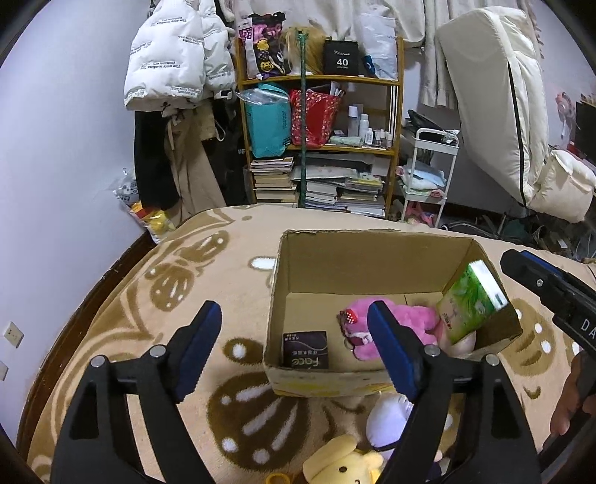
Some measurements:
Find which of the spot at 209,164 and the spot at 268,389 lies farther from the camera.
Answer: My answer is the spot at 209,164.
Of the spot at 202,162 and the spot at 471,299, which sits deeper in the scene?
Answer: My answer is the spot at 202,162.
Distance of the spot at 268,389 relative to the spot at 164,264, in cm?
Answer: My estimate is 29.5 cm.
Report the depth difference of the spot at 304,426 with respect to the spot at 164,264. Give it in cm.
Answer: About -19.7 cm.
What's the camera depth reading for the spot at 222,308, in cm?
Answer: The spot at 222,308 sits about 29.8 cm away.
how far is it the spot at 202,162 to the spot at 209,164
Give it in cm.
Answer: roughly 7.3 cm
